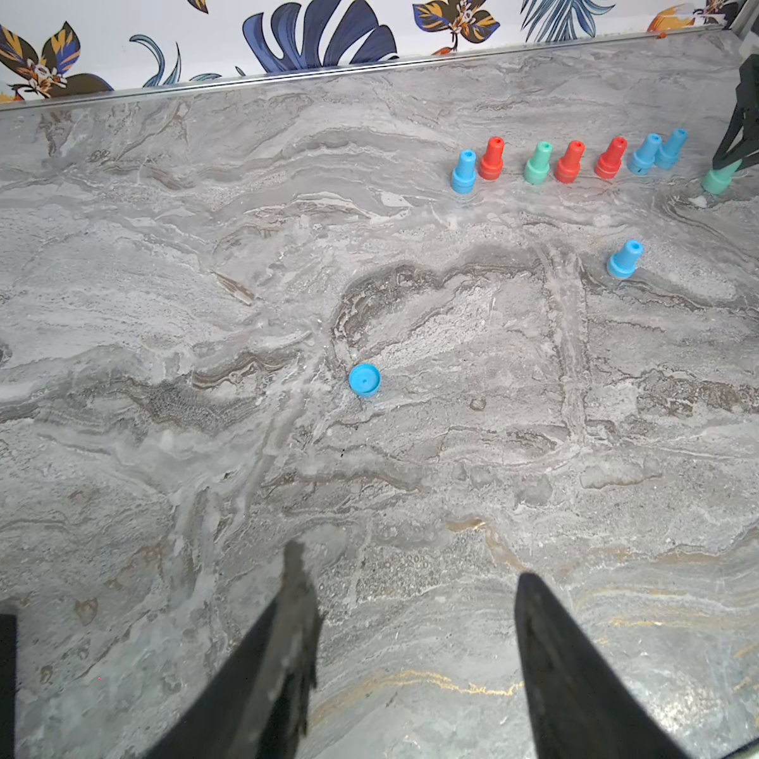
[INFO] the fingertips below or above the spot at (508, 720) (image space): above
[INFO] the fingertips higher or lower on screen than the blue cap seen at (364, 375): lower
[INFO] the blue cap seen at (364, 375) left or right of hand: left
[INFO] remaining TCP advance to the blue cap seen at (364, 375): 9.8 in
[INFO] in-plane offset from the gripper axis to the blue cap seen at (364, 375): left 1.7 in / down 3.3 in
